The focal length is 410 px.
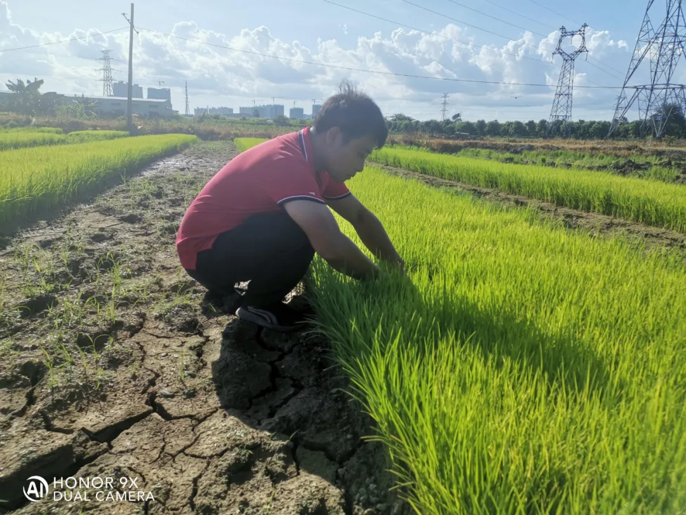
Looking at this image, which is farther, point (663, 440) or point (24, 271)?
point (24, 271)

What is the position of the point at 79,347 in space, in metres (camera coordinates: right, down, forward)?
(-1.09, 0.37, 1.72)

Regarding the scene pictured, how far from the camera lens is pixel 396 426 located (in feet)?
3.24

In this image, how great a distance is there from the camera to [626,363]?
112cm

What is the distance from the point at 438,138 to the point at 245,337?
25.9 meters

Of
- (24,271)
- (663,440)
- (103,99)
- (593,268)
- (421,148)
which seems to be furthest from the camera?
(103,99)

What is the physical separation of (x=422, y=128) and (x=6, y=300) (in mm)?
35124

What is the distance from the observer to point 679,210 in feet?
14.5

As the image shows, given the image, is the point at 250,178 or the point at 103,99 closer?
the point at 250,178

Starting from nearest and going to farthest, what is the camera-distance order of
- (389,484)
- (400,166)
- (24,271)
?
(389,484), (24,271), (400,166)

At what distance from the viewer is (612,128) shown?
928 inches

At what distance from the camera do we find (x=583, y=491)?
0.79 metres

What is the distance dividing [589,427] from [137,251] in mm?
3074

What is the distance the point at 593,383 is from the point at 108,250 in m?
3.15

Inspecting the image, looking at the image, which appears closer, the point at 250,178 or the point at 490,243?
the point at 250,178

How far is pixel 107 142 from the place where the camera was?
11531mm

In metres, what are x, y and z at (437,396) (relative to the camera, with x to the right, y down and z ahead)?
(0.23, 0.34, 1.00)

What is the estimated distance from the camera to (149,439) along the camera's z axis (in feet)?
4.10

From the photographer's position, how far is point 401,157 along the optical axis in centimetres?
1164

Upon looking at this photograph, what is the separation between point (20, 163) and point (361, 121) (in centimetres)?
526

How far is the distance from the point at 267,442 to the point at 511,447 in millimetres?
688

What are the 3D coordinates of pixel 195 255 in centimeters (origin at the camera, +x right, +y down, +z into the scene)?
(-68, -1, 191)

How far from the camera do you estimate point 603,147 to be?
1541 centimetres
